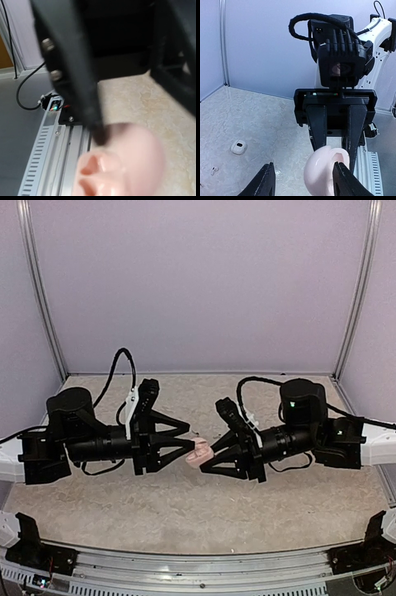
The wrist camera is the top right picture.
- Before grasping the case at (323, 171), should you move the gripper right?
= Yes.
